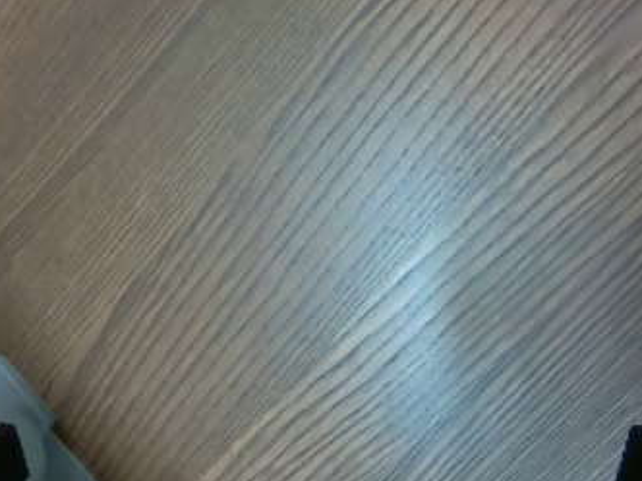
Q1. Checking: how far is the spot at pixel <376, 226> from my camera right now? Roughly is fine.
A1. Roughly 36 centimetres.

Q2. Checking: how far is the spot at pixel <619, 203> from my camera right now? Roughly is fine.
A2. Roughly 32 centimetres.

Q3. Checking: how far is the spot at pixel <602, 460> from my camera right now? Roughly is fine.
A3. Roughly 33 centimetres.

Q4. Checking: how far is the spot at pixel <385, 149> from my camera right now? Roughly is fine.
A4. Roughly 36 centimetres.

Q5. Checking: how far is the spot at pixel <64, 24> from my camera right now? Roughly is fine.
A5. Roughly 42 centimetres.

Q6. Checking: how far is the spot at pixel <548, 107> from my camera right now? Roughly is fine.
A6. Roughly 33 centimetres.

